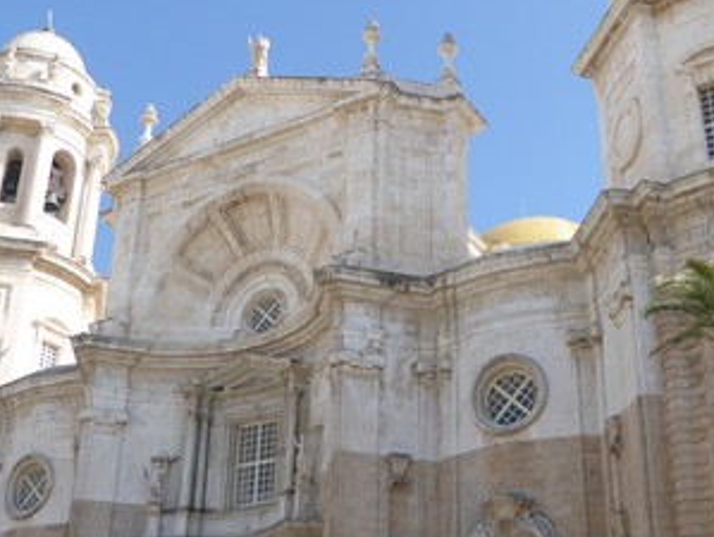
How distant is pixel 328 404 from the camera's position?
3021 cm

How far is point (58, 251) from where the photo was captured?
42.9 metres

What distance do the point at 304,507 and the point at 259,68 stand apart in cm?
1550

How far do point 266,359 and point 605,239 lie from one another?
11.1 m

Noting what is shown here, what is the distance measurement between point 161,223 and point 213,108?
420cm

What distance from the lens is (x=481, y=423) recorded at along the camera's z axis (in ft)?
95.6

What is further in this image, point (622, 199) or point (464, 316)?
point (464, 316)

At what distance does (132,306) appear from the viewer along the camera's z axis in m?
37.4

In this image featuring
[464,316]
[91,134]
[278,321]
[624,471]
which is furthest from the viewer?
[91,134]

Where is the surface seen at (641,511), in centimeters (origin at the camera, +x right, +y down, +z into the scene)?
(591, 507, 2347)

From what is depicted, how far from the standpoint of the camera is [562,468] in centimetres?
2744

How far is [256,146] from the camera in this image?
37.3 metres

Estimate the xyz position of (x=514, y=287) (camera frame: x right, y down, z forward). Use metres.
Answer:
(4.13, 0.50, 29.87)

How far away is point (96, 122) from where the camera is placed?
152 feet

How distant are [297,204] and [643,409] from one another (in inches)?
608

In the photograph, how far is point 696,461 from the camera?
75.1 ft

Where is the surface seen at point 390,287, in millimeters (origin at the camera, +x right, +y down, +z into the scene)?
(908, 520, 30927)

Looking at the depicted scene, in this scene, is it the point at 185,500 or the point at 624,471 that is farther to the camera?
the point at 185,500

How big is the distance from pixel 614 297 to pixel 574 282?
2.92m

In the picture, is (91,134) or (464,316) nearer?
(464,316)

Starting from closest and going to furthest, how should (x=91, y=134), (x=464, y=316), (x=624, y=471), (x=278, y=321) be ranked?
(x=624, y=471), (x=464, y=316), (x=278, y=321), (x=91, y=134)

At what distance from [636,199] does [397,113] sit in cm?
1017

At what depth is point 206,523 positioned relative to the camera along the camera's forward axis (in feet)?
110
